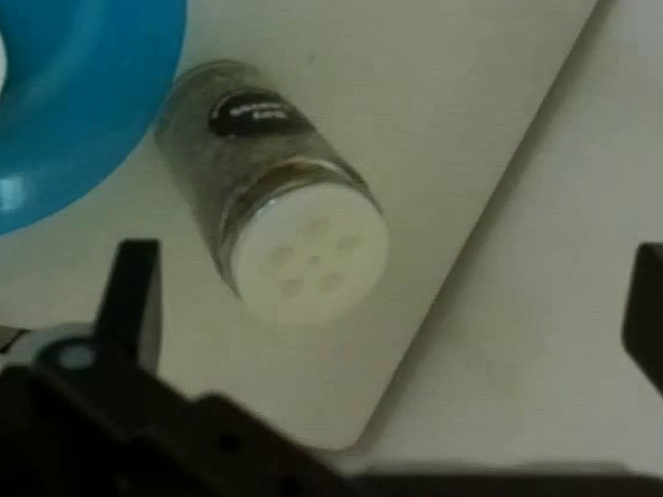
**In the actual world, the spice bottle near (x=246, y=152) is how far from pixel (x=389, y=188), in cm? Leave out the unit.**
11.2

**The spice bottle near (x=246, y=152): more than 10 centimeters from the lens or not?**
yep

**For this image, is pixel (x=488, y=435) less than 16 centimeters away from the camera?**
nope

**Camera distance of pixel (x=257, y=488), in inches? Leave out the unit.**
3.4

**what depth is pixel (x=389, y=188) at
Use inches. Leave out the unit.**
12.7

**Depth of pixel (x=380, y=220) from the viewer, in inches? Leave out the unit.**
8.4

